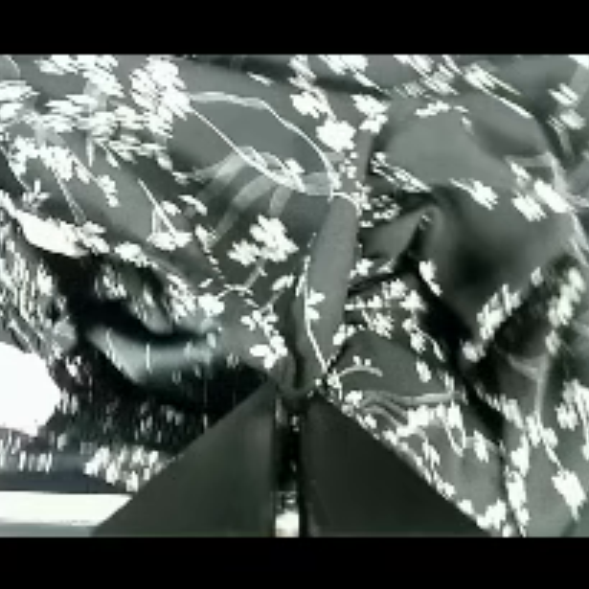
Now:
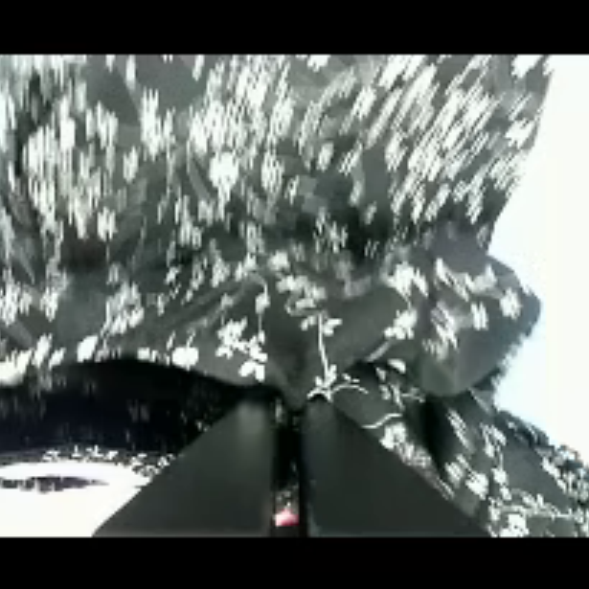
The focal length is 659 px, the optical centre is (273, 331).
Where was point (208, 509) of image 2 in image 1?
on the gripper
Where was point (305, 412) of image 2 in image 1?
on the gripper
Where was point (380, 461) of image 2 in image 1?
on the gripper
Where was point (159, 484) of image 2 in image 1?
on the gripper
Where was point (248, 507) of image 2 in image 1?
on the gripper
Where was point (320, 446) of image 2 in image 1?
on the gripper
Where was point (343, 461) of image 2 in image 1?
on the gripper
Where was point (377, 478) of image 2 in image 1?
on the gripper
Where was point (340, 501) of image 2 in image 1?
on the gripper
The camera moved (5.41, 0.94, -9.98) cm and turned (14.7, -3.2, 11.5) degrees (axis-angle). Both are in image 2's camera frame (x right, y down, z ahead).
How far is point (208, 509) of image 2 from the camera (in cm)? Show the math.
In image 1: it moves with the camera, so can't triangulate
Depth by eye ~ 10.0 cm
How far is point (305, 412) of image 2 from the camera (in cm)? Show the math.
In image 1: it moves with the camera, so can't triangulate
Depth by eye ~ 13.8 cm
